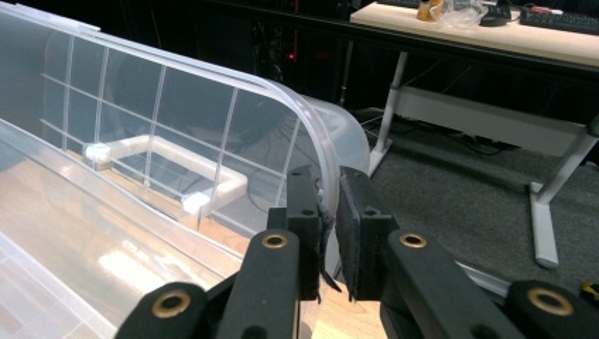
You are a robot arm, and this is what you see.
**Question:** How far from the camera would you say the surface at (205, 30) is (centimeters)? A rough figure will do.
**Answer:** around 135 centimeters

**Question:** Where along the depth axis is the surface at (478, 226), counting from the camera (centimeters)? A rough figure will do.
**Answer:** around 127 centimeters

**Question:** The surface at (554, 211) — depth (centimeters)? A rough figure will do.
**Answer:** around 135 centimeters

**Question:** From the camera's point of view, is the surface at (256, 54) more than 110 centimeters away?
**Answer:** yes

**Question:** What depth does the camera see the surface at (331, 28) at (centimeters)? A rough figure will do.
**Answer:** around 87 centimeters

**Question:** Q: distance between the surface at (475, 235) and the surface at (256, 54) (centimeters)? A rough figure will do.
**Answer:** around 125 centimeters

